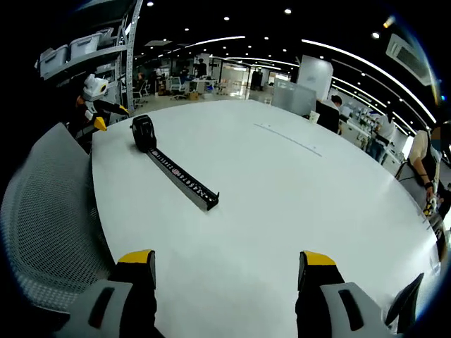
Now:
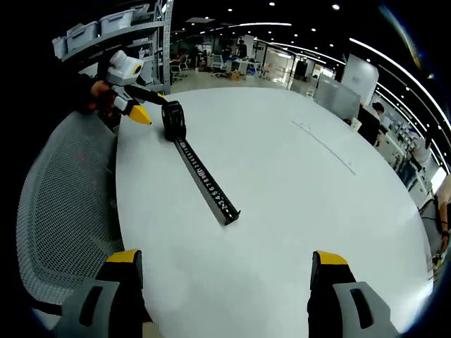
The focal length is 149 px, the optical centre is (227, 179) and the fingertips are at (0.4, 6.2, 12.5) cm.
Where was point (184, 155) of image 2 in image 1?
[158, 160]
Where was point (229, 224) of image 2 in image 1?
[211, 209]
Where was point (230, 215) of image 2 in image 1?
[210, 199]
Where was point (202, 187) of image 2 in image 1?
[179, 183]
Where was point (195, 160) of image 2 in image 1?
[169, 163]
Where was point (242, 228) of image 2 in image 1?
[223, 211]
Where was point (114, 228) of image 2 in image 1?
[97, 233]
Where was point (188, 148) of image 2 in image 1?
[161, 155]
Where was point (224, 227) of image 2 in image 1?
[206, 212]
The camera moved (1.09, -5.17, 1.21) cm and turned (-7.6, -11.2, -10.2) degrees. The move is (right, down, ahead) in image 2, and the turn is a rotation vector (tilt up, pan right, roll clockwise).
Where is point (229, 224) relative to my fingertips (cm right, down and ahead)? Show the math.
In image 1: (211, 209)
Lens distortion: small
Corrected for the turn = (211, 209) rotated by (7.6, 11.2, 10.2) degrees = (237, 188)
Parallax in y = 188 - 224 = -36 px
Pixels from centre = 188 - 179 = 9 px
Depth = (focal length * move down - pixels from centre * move ahead) / parallax = (149 * (-5.17) - 9 * 1.21) / (-36) = (-770.33 - 10.89) / (-36) = -781.22 / (-36) = 21.7 cm
Right of the camera: about 0.3 cm
Down from the camera: about 6.9 cm
Offset = (right, down, depth) - fingertips = (0.3, 6.9, 21.7) - (0.4, 6.2, 12.5) = (-0.1, 0.7, 9.2) cm
If I closed now, would that point be between the fingertips? no
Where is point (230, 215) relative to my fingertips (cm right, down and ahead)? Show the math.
In image 1: (210, 199)
Lens distortion: small
Corrected for the turn = (210, 199) rotated by (7.6, 11.2, 10.2) degrees = (238, 178)
Parallax in y = 178 - 215 = -37 px
Pixels from centre = 178 - 179 = -1 px
Depth = (focal length * move down - pixels from centre * move ahead) / parallax = (149 * (-5.17) - (-1) * 1.21) / (-37) = (-770.33 - (-1.21)) / (-37) = -769.12 / (-37) = 20.8 cm
Right of the camera = (x - centre x) * depth / focal length = (230 - 227) * 20.8 / 149 = 0.4 cm
Down from the camera = (y - centre y) * depth / focal length = (215 - 179) * 20.8 / 149 = 5.0 cm
Offset = (right, down, depth) - fingertips = (0.4, 5.0, 20.8) - (0.4, 6.2, 12.5) = (0.0, -1.2, 8.3) cm
If I closed now, would that point be between the fingertips? no
